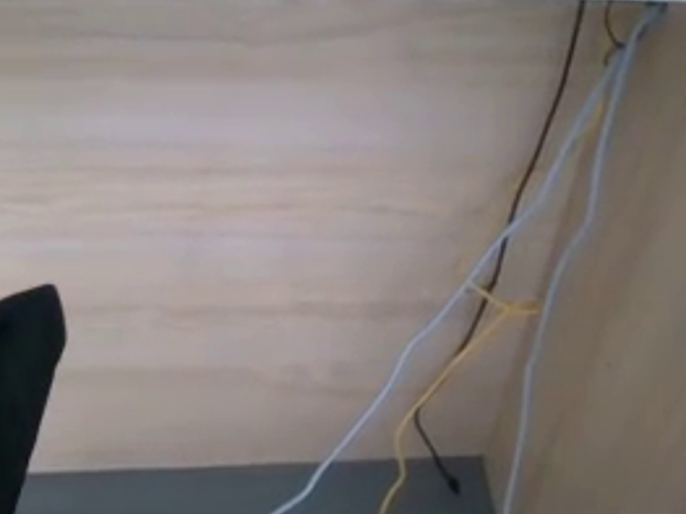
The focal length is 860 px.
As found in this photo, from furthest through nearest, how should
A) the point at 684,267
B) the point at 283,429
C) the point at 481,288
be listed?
the point at 283,429, the point at 481,288, the point at 684,267

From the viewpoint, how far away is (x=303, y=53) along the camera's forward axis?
0.869 m

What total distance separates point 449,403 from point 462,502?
0.149 m

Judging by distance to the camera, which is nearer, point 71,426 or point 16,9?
point 16,9

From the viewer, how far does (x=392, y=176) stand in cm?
97.0

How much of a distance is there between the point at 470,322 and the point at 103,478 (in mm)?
557

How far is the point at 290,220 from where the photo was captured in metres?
0.994

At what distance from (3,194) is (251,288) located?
0.950 ft

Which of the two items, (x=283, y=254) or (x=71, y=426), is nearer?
(x=283, y=254)

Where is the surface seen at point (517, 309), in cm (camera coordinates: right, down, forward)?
(21.2, 6.8, 109.0)

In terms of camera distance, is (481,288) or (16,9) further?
(481,288)

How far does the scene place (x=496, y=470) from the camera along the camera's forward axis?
4.021 feet

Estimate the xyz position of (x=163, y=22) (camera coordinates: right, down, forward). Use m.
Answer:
(-0.163, -0.209, 0.834)

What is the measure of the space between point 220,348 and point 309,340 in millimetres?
111

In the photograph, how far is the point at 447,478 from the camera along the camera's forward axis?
125.5 centimetres

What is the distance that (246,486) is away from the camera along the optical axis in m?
1.228

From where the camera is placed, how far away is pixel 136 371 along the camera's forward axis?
1118mm

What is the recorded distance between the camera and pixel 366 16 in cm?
85.2

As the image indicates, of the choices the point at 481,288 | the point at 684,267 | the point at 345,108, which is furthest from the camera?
the point at 481,288

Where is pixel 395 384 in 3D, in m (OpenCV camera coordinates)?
(0.069, 0.175, 1.177)

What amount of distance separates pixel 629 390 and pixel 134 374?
1.980ft

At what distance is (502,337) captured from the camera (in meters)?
1.131

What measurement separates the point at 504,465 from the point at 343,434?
22.8cm
